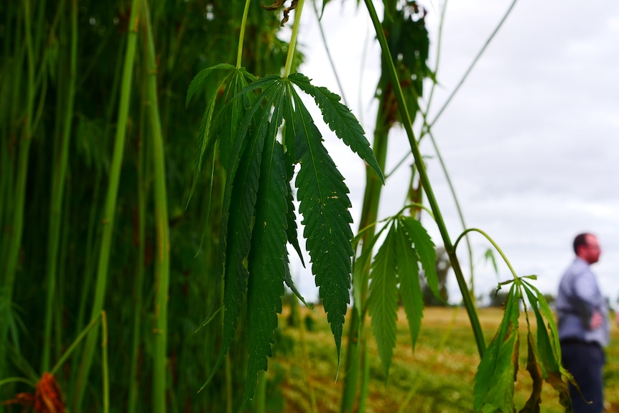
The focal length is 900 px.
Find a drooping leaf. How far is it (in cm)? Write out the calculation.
Position in the image: (266, 252)
Edge pixels: (240, 410), (281, 88)
Apparent span = √((281 - 240)² + (410 - 88)²) = 325 px
Physical span ≈ 12.0 cm
Depth = focal length · physical span / apparent span = 900 · 12.0 / 325 = 33.2 cm
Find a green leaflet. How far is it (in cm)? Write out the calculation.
Position in the image: (273, 203)
Edge pixels: (250, 398), (273, 77)
Apparent span = √((273 - 250)² + (398 - 77)²) = 322 px
Physical span ≈ 12.1 cm
Depth = focal length · physical span / apparent span = 900 · 12.1 / 322 = 33.8 cm
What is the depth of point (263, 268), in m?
0.334
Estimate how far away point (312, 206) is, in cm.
33.3
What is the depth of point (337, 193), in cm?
33.4
